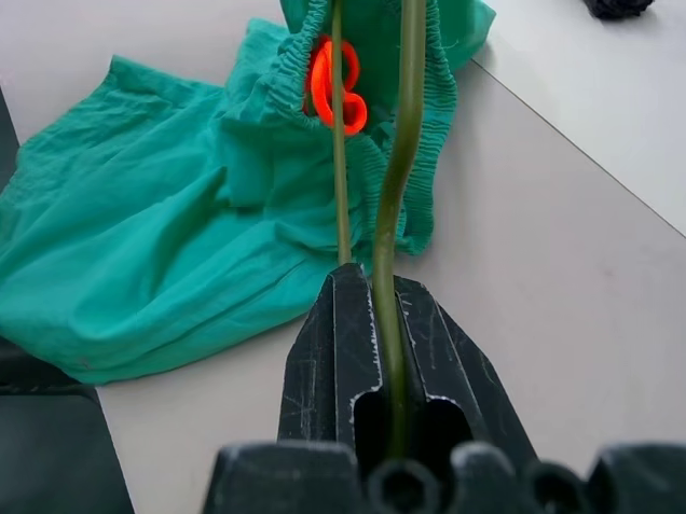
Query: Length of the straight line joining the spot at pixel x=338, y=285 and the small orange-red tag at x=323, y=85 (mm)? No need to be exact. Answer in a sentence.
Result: distance from the spot at pixel x=338, y=285 to the small orange-red tag at x=323, y=85 is roughly 125 mm
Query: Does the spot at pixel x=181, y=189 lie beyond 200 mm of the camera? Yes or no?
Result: yes
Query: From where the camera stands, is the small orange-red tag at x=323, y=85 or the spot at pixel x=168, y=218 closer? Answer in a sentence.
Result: Between the small orange-red tag at x=323, y=85 and the spot at pixel x=168, y=218, the one closer to the camera is the small orange-red tag at x=323, y=85.
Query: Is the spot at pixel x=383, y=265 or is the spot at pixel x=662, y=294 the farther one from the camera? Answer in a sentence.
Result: Between the spot at pixel x=383, y=265 and the spot at pixel x=662, y=294, the more distant from the lens is the spot at pixel x=662, y=294.
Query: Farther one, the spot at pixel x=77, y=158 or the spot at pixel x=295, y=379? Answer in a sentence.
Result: Of the pair the spot at pixel x=77, y=158 and the spot at pixel x=295, y=379, the one farther out is the spot at pixel x=77, y=158.
